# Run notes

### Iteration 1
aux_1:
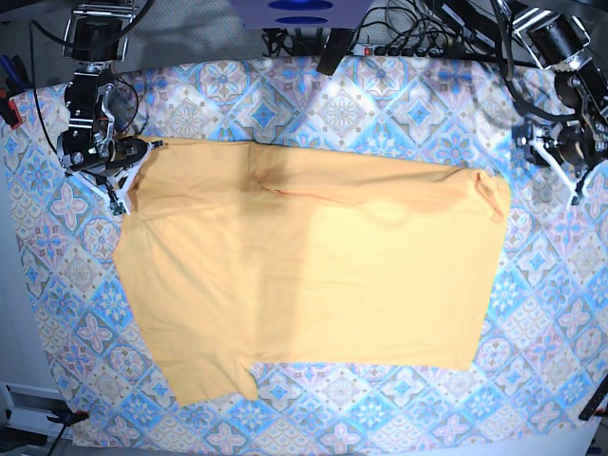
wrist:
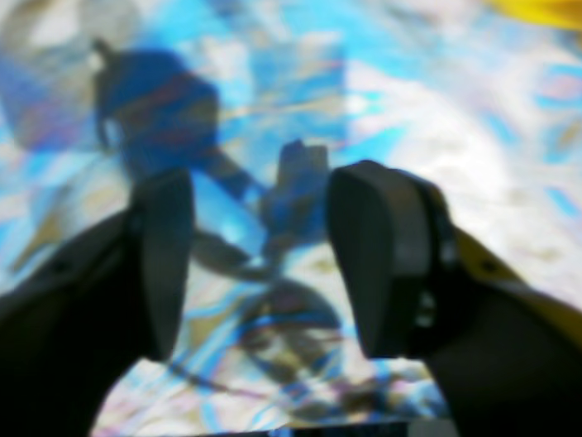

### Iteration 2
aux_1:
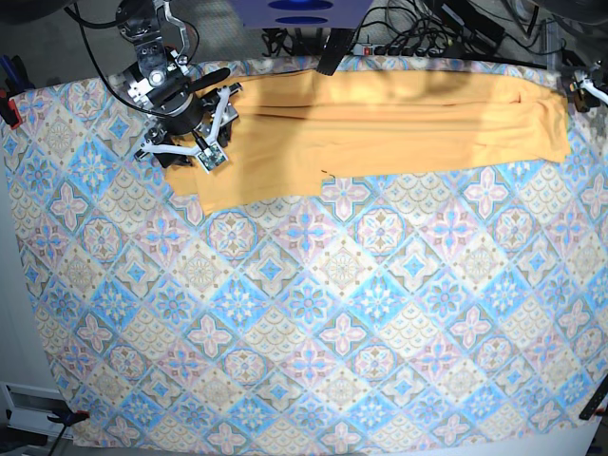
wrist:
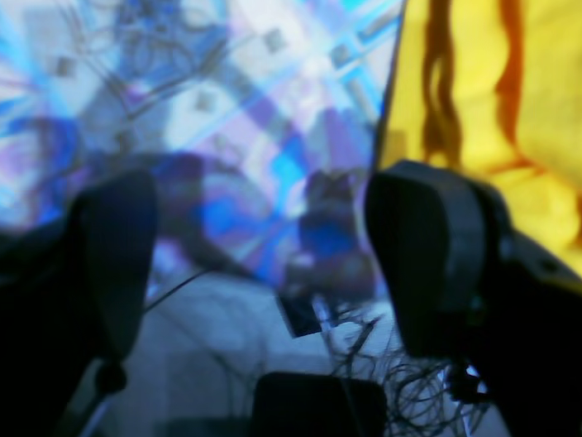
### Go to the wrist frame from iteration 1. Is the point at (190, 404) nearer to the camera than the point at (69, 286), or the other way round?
I'd say the point at (69, 286).

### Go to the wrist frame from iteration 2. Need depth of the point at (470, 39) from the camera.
The camera is 150 millimetres from the point at (470, 39).

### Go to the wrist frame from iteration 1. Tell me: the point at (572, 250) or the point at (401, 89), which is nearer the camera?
The point at (401, 89), by the look of it.

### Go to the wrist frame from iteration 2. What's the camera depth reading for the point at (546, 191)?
160 millimetres or so.

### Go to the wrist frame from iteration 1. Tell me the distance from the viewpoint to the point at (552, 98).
Close to 159 millimetres.

